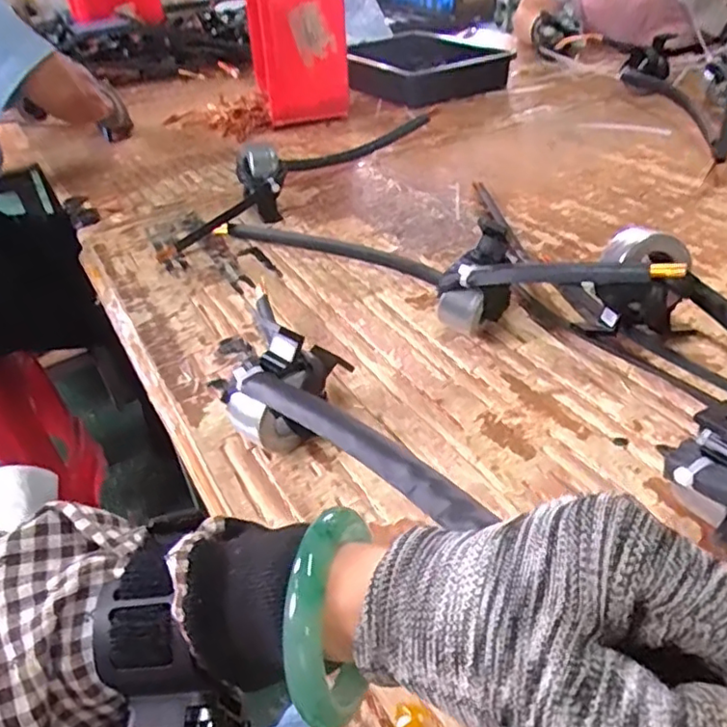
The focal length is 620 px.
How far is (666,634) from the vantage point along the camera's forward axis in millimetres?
144

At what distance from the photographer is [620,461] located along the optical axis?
41.7cm

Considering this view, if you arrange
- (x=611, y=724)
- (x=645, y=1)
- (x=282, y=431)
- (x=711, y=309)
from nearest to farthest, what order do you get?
(x=611, y=724)
(x=282, y=431)
(x=711, y=309)
(x=645, y=1)

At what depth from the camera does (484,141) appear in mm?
915

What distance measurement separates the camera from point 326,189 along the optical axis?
82.7cm

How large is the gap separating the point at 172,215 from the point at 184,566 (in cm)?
66.4

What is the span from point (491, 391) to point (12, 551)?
0.349 meters

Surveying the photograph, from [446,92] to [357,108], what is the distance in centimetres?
16.6

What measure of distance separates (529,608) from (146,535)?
0.149 meters

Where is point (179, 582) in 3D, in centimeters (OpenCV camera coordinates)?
(-5.9, 7.0, 19.8)

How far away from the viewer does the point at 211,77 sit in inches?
49.11

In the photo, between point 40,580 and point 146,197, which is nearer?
point 40,580

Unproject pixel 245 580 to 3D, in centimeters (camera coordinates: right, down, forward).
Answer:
(-3.8, 6.9, 19.8)

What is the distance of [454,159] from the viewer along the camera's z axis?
0.863 m

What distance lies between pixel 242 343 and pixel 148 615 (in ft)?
1.238

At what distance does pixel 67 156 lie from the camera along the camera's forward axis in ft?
3.337

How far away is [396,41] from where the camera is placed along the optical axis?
4.213 feet

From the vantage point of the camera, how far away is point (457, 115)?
976mm

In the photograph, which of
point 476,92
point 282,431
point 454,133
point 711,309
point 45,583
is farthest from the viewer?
point 476,92

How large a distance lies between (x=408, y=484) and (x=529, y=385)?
0.751 ft

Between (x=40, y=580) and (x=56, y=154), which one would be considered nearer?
(x=40, y=580)

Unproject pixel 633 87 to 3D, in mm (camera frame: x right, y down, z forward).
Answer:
(427, -436, 978)

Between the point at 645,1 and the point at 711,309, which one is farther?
the point at 645,1
